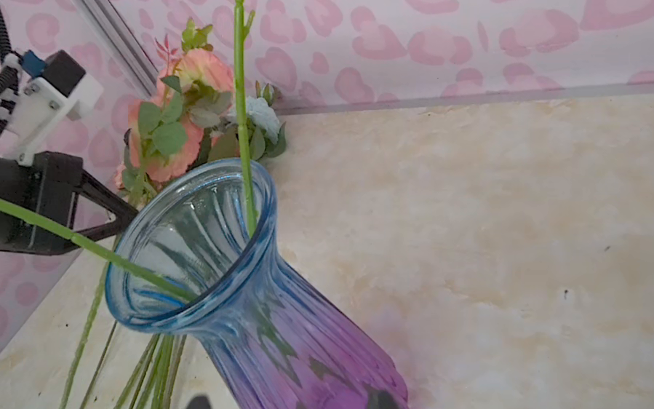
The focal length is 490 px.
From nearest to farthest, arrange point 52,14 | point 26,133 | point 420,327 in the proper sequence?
point 26,133, point 420,327, point 52,14

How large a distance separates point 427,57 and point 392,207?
194mm

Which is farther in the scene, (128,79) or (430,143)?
(128,79)

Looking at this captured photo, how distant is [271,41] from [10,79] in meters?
0.403

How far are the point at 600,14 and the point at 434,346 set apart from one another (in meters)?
0.333

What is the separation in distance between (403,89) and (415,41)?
7.5cm

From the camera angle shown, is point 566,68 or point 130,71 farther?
point 130,71

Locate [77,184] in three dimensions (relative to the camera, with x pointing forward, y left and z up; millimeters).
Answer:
(344, 184, 15)

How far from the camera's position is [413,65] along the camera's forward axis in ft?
1.993

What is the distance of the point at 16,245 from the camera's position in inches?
12.93

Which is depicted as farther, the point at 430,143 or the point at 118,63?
the point at 118,63

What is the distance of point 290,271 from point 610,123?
0.354 metres

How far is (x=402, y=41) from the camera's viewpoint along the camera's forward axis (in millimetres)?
588

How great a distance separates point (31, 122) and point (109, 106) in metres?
0.514

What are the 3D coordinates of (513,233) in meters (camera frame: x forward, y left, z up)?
(0.437, -0.157, -0.020)

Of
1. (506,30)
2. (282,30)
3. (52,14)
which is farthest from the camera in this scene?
(52,14)

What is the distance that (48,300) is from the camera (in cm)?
67.6

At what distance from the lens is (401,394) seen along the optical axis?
362 mm

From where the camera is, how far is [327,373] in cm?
29.4

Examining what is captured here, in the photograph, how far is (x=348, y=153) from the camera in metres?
0.601

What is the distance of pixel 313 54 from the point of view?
2.186 ft

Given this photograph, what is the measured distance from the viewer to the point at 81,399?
0.526 meters

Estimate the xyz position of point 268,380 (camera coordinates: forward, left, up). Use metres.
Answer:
(0.276, 0.033, -0.087)
